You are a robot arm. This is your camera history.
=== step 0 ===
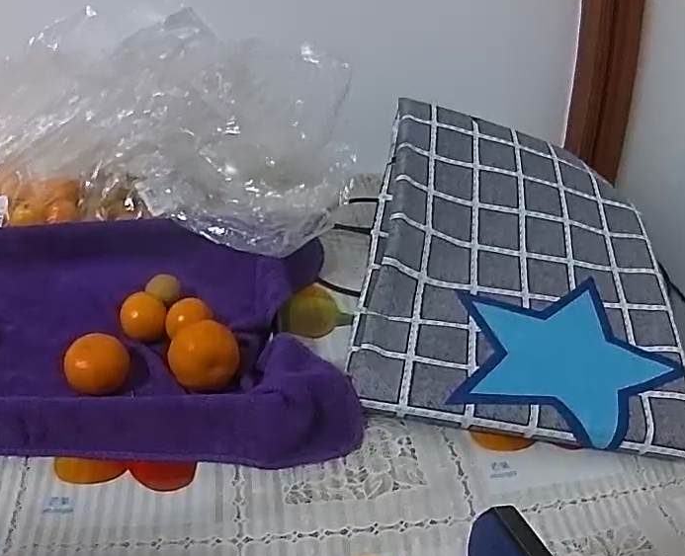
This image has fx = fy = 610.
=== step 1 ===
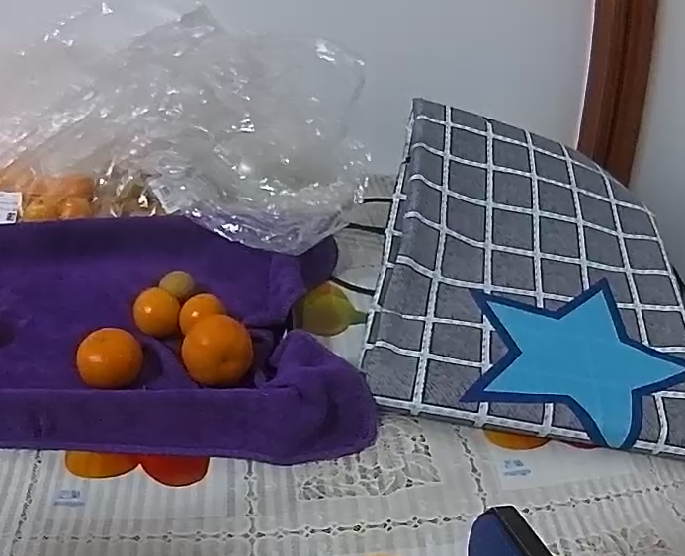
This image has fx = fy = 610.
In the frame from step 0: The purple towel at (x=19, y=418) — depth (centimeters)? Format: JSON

{"answer_cm": 29.5}

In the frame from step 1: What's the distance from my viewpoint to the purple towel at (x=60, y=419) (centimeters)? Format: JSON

{"answer_cm": 30.2}

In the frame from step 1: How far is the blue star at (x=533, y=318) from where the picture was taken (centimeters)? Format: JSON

{"answer_cm": 41.4}

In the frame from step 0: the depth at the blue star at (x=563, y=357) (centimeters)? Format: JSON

{"answer_cm": 38.4}

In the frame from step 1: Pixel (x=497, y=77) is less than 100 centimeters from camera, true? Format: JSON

{"answer": true}

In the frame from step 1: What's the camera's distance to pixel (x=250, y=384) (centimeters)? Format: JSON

{"answer_cm": 35.9}

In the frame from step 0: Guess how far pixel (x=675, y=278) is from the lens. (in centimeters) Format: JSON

{"answer_cm": 56.8}

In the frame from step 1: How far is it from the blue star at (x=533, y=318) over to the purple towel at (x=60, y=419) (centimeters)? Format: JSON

{"answer_cm": 31.4}

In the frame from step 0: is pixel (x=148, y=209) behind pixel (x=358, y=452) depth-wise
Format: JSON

{"answer": true}

